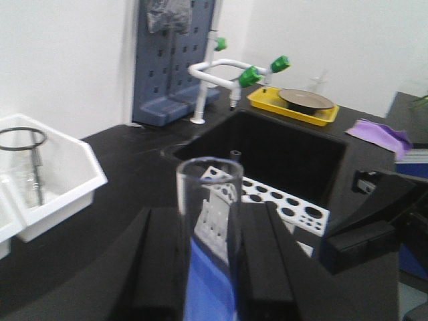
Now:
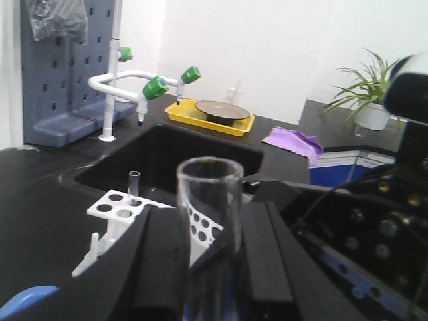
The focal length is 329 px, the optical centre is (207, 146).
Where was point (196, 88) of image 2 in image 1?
[280, 76]
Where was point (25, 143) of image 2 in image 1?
[132, 121]
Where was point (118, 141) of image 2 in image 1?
[207, 124]
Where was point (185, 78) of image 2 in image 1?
[274, 67]
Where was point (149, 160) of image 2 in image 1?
[231, 144]
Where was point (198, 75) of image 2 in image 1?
[287, 65]
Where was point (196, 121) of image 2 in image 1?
[278, 109]
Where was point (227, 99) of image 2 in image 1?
[309, 88]
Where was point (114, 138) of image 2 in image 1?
[203, 121]
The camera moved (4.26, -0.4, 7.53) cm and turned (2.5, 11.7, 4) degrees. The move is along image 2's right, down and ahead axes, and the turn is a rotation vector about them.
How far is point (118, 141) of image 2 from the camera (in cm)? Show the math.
In image 1: (207, 124)
Lens distortion: small
With the camera's turn undone = (207, 124) rotated by (-2.5, -11.7, -4) degrees = (138, 141)
Shift in x = 138 - 118 = 20 px
Pixels from centre = 138 - 207 = -69 px
Depth = (focal length * move right - pixels from centre * move ahead) / shift = (329 * 4.26 - (-69) * 7.53) / 20 = (1401.54 - (-519.57)) / 20 = 1921.11 / 20 = 96.1 cm
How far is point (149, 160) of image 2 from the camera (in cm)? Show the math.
In image 1: (231, 144)
Lens distortion: small
With the camera's turn undone = (231, 144) rotated by (-2.5, -11.7, -4) degrees = (164, 159)
Shift in x = 164 - 149 = 15 px
Pixels from centre = 164 - 207 = -43 px
Depth = (focal length * move right - pixels from centre * move ahead) / shift = (329 * 4.26 - (-43) * 7.53) / 15 = (1401.54 - (-323.79)) / 15 = 1725.33 / 15 = 115.0 cm
